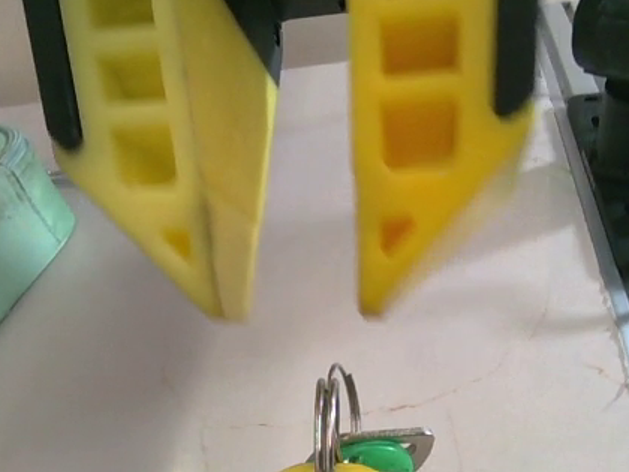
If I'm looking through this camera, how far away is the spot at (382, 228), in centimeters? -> ~8.6 cm
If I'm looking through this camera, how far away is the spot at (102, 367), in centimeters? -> ~37.3 cm
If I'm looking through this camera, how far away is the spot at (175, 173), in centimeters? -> ~10.0 cm
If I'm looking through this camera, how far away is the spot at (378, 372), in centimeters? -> ~32.9 cm
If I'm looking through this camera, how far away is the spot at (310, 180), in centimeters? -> ~48.7 cm
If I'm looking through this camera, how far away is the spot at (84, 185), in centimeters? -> ~9.5 cm
